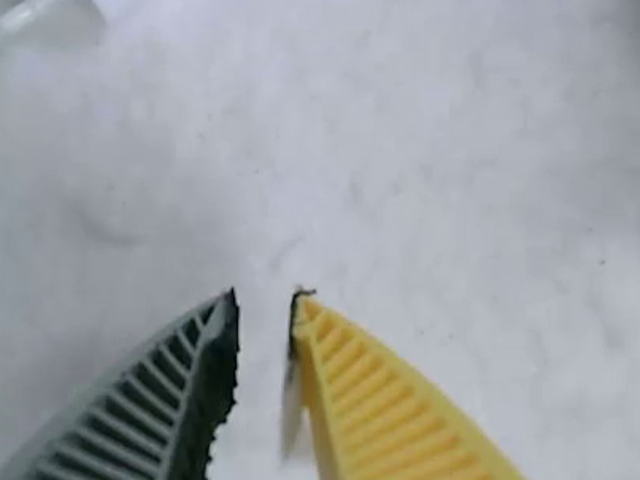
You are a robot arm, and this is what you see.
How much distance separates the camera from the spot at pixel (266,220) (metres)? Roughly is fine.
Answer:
0.17
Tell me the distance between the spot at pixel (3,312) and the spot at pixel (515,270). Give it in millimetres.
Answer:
120
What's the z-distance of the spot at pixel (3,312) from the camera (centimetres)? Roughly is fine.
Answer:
16
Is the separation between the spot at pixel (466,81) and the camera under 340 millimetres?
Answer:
Yes
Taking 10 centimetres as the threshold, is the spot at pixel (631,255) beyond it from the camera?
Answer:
Yes
